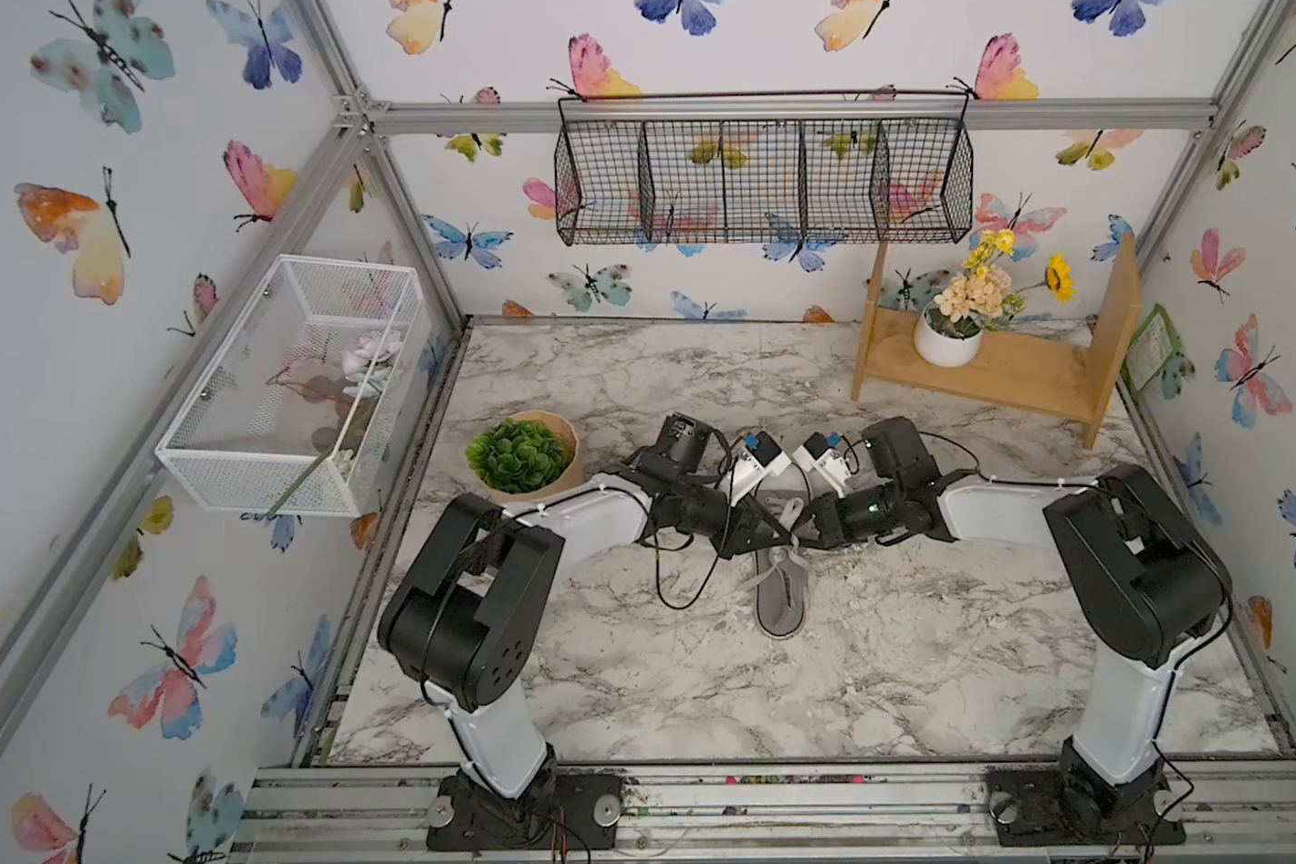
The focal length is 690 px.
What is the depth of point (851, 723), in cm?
81.8
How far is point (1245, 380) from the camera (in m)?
0.937
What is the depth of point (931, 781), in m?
0.782
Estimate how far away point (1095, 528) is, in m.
0.525
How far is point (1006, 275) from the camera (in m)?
0.989
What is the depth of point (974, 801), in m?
0.764
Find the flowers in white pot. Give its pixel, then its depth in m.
(980, 296), 0.922 m
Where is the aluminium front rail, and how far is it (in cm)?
(670, 814), 76.3 cm
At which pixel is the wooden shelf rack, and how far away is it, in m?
(1071, 376), 1.062 m
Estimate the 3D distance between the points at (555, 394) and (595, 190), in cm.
33.8
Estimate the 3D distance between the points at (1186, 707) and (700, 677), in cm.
58.7
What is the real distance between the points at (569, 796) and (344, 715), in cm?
29.8
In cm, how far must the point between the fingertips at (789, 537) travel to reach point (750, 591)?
9.7
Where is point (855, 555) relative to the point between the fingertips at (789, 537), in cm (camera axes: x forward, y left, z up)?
7.8, -9.7, -4.1
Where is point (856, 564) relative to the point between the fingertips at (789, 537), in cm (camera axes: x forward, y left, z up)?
7.1, -9.7, -5.2
